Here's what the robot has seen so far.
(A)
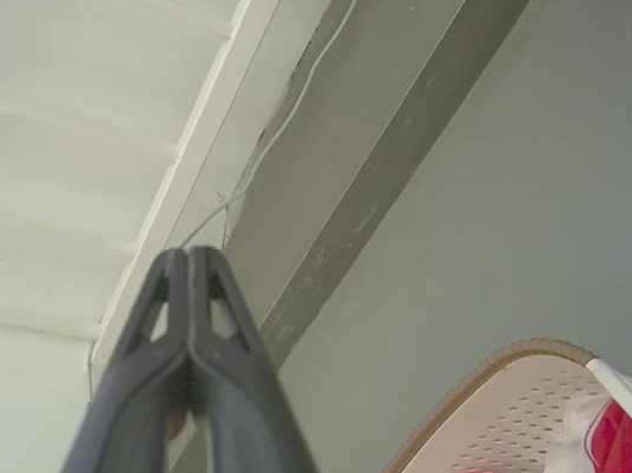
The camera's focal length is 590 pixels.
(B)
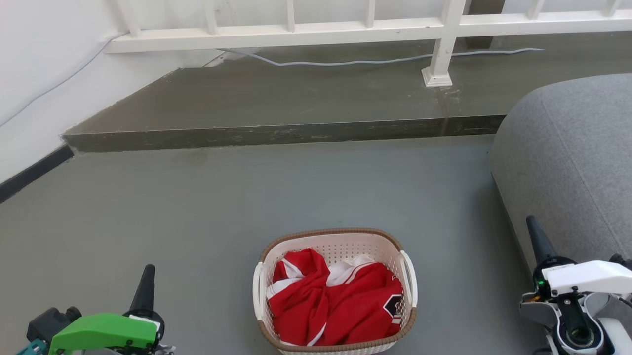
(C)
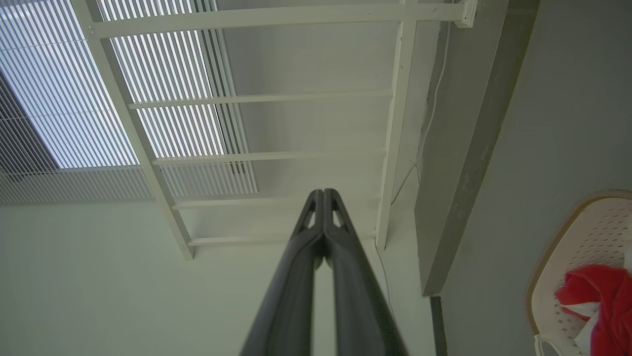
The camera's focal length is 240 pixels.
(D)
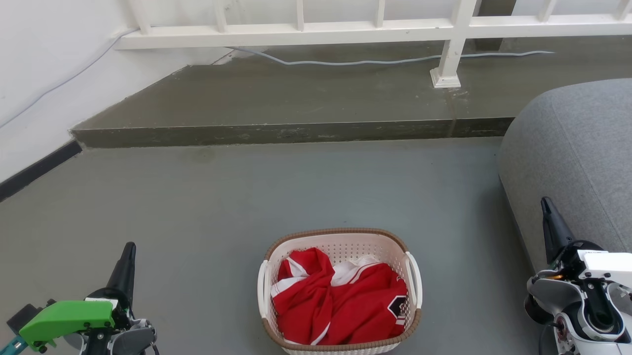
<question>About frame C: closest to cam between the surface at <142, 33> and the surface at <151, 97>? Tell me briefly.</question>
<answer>The surface at <142, 33>, it seems.</answer>
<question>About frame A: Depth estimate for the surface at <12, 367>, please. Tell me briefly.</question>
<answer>About 93.8 cm.</answer>
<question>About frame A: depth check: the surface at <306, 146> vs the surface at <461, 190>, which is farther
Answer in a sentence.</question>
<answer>That's the surface at <306, 146>.</answer>
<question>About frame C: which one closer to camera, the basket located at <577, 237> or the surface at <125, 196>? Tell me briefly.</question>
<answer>Looks like the basket located at <577, 237>.</answer>
